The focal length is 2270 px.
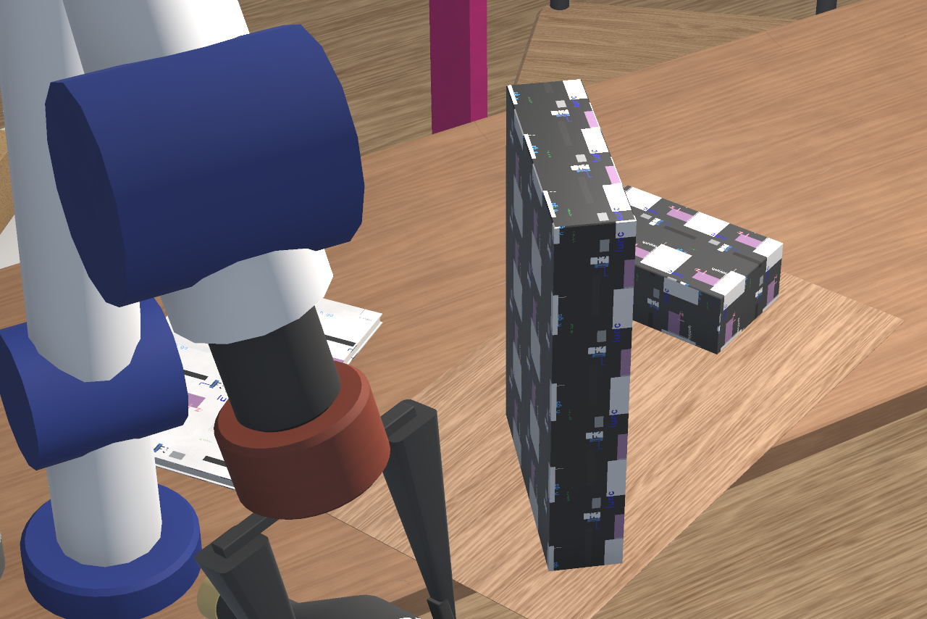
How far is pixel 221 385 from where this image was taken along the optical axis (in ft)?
6.137

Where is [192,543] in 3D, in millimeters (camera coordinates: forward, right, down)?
(1677, -200, 172)

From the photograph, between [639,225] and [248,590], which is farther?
[639,225]

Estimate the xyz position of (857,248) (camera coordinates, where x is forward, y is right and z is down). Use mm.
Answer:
(2043, 354, -55)

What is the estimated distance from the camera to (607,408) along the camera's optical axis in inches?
63.54

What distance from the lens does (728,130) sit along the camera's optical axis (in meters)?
2.212

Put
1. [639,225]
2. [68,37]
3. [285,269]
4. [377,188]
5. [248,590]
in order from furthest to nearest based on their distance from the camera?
[377,188]
[639,225]
[68,37]
[248,590]
[285,269]

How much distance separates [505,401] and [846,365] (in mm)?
290

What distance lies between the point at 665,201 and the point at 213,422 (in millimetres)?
455

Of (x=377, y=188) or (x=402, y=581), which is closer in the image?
(x=402, y=581)

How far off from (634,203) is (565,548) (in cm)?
42.1

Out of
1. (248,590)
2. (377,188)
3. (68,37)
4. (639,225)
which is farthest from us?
(377,188)

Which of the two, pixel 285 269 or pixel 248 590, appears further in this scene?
pixel 248 590

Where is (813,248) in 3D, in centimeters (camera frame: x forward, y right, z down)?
(204.3, 31.5, -5.4)

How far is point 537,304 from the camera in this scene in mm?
1626

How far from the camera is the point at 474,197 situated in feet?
6.949

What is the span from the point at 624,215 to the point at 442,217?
57.7 cm

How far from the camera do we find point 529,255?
1641 millimetres

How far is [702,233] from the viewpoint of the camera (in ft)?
6.429

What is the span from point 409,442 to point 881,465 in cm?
213.9

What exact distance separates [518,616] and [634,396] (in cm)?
109.5

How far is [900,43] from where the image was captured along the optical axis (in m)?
2.348

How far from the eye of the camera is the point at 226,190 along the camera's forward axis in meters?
0.953
